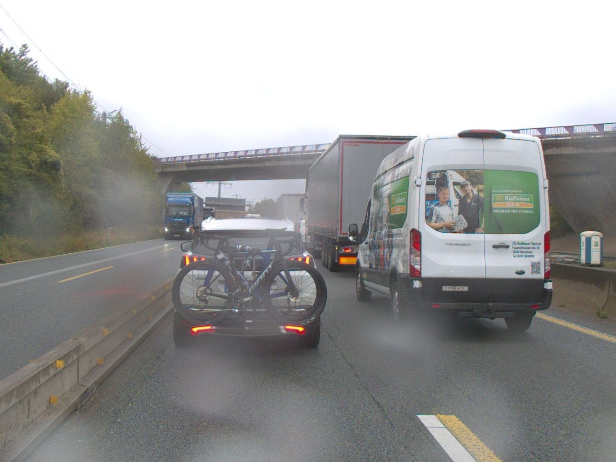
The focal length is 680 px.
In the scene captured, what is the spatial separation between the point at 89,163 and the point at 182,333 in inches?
1940

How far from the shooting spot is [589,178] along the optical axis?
192 ft

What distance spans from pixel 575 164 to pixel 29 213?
4423 cm

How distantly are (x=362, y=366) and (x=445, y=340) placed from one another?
7.07 feet

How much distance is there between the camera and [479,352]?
28.2ft

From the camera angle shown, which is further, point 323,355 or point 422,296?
point 422,296

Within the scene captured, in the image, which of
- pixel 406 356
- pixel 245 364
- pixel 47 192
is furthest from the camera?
pixel 47 192

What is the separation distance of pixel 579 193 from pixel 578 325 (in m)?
54.7

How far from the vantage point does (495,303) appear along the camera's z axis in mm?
9082

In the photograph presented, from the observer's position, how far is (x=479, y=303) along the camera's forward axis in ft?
29.6

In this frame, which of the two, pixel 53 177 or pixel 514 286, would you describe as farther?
pixel 53 177

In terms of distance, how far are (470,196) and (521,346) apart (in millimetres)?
1975

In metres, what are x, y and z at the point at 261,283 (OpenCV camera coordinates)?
(-0.49, 0.53, 7.08)

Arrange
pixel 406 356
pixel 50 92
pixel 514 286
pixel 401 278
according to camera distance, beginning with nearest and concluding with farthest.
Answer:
pixel 406 356
pixel 514 286
pixel 401 278
pixel 50 92

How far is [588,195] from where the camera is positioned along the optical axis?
197ft

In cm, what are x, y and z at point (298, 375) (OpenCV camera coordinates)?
(-10, 142, 701)

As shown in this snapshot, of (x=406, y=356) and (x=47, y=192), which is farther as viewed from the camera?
(x=47, y=192)

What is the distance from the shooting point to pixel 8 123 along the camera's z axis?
116ft

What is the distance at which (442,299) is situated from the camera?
9049mm

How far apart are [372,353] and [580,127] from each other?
5141 cm

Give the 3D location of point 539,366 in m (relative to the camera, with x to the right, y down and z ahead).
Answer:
(2.53, 1.41, 7.52)

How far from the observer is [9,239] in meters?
29.2

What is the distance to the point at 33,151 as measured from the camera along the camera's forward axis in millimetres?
36829
